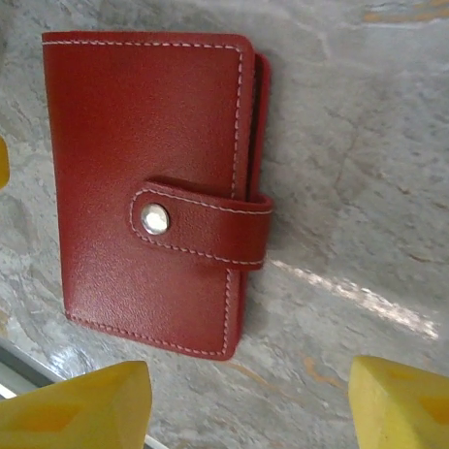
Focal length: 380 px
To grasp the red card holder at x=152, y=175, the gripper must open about 2.9 inches.
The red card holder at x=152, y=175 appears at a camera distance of 4.6 inches.
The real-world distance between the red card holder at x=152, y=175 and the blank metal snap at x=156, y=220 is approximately 0.6 inches.
